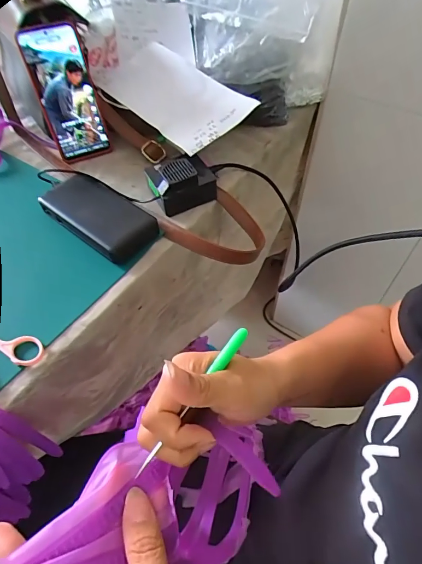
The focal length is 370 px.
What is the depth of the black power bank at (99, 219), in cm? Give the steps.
Edge pixels: (56, 184), (143, 249)
Real span across the view ~ 13.2 cm
Apparent span = sqrt((143 - 56)**2 + (249 - 184)**2) = 109 px
Distance from the camera = focal length * real span / apparent span = 370 * 13.2 / 109 = 44.8 cm
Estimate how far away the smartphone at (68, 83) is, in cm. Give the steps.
Edge pixels: (42, 24), (91, 157)
Real span across the view ~ 19.3 cm
Apparent span = sqrt((91 - 42)**2 + (157 - 24)**2) = 142 px
Distance from the camera = focal length * real span / apparent span = 370 * 19.3 / 142 = 50.3 cm
